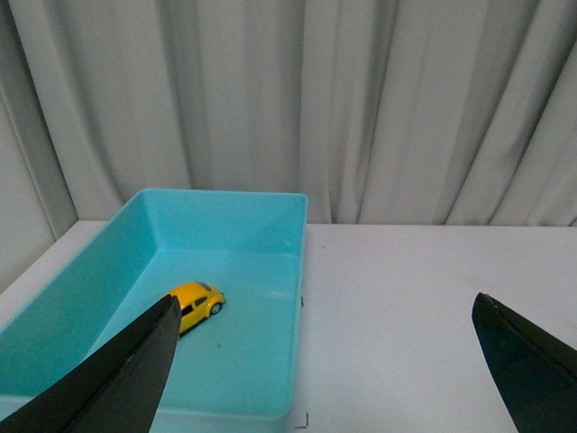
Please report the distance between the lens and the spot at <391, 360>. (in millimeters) 389mm
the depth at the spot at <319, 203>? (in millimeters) 576mm
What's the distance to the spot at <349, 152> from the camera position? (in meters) 0.529m
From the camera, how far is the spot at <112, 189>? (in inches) 22.9in
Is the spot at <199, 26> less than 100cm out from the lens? yep
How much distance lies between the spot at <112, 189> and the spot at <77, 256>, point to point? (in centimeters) 23.2cm
